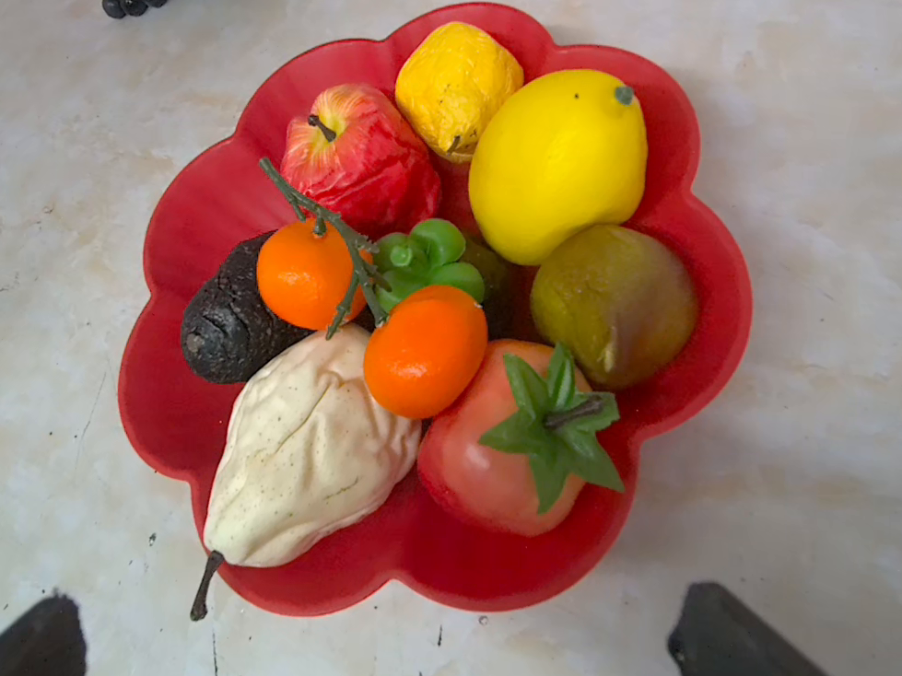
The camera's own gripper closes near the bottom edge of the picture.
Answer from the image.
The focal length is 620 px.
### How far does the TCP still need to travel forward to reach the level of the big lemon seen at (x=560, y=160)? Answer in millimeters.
Roughly 148 mm

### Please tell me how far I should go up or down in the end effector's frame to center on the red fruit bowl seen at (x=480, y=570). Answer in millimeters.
Down by 79 mm

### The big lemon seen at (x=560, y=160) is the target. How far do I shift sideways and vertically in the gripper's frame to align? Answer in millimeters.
Right by 61 mm, up by 25 mm

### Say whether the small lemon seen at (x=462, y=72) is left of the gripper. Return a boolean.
False

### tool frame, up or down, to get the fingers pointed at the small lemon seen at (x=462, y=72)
Up

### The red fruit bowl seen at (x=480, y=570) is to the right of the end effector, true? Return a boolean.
True

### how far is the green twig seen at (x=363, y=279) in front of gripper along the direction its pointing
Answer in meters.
Roughly 0.130 m

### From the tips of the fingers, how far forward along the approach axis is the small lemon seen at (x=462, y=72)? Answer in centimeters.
Roughly 21.1 cm

